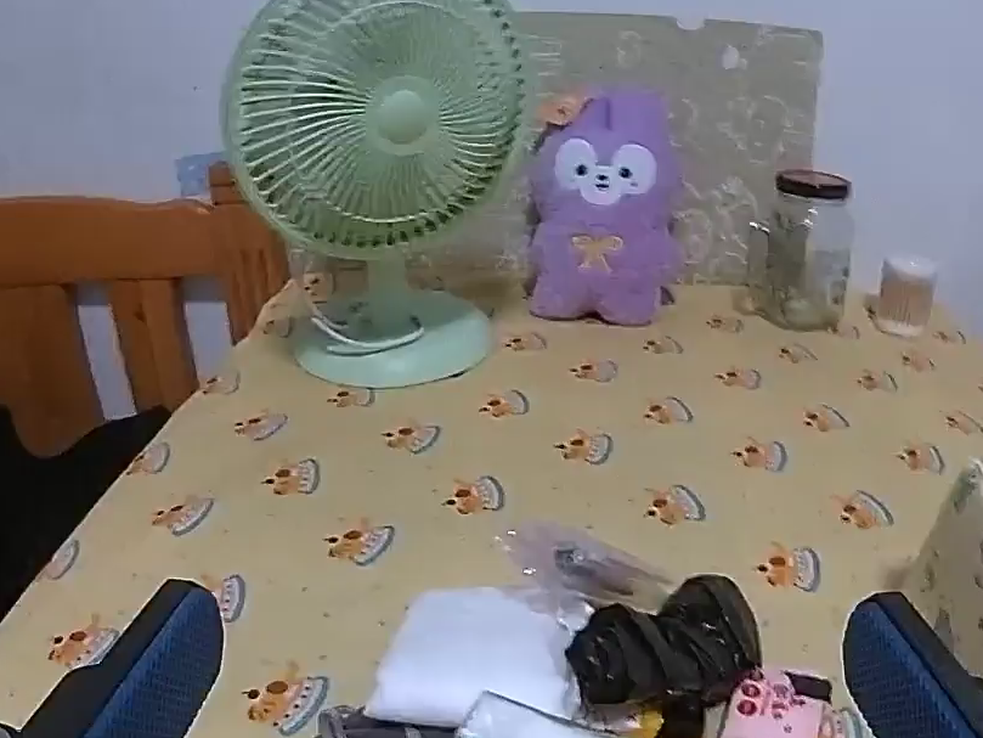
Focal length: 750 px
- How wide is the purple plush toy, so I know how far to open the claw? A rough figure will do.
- My estimate is 125 millimetres.
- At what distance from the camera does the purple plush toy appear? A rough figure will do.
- The camera is 659 millimetres from the purple plush toy.
